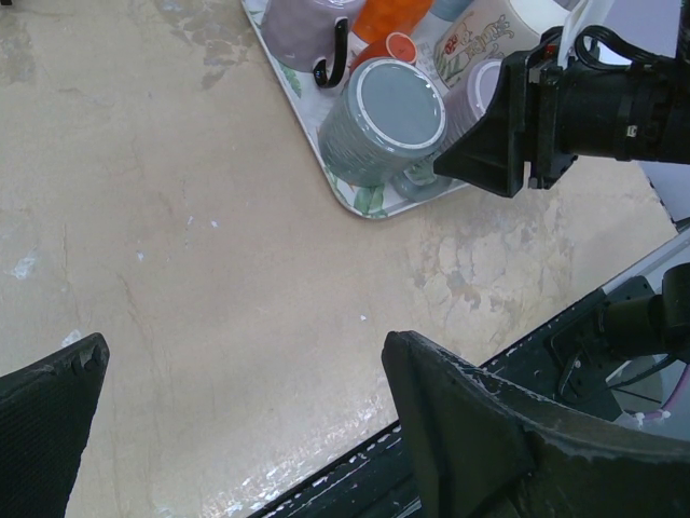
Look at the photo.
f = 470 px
Q1. If the gripper swept sideways toward the handle @ x=325, y=83, which of its sides, left or right, would the gripper reach first, as seen from the camera?
A1. left

Q2. If the gripper moved left, as seen from its wrist camera, would that carry it toward the mug @ x=382, y=128?
A2. no

